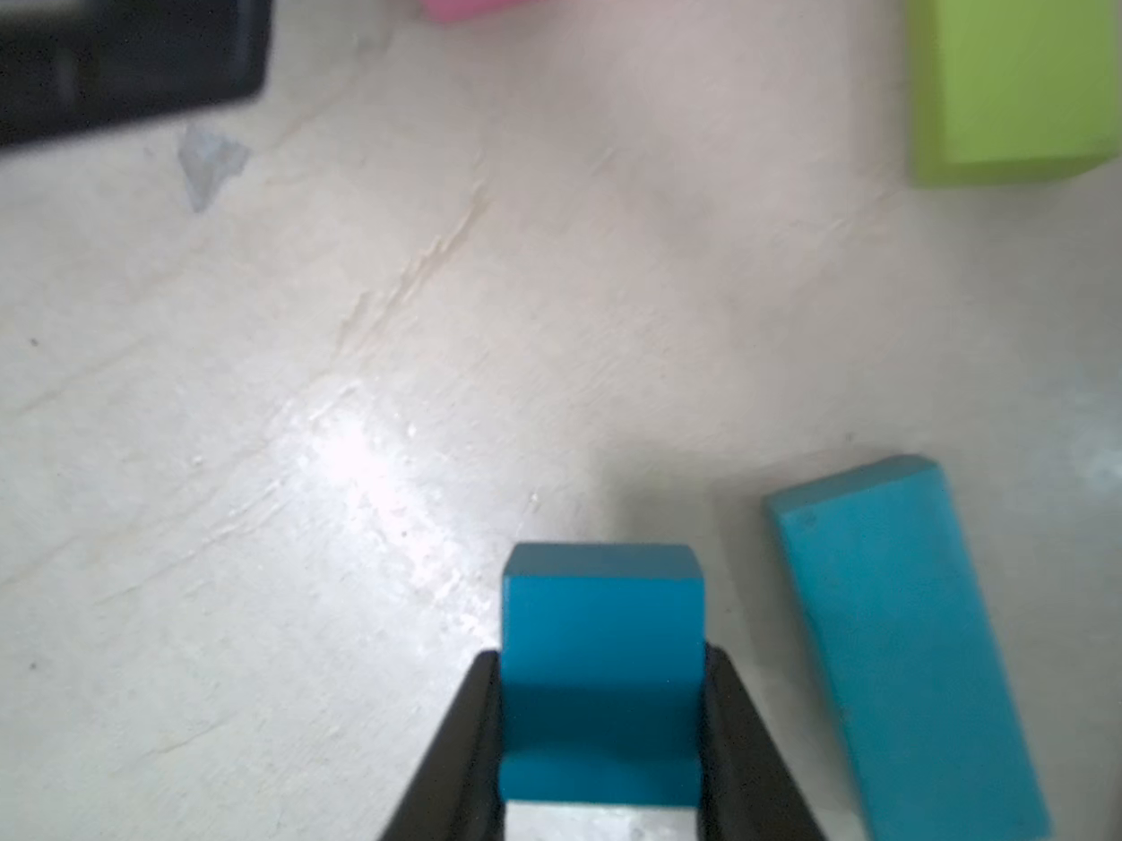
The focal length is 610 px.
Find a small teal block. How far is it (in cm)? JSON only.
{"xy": [870, 532], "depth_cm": 10.7}
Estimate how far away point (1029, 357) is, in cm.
11.7
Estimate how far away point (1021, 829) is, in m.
0.10
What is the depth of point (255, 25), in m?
0.06
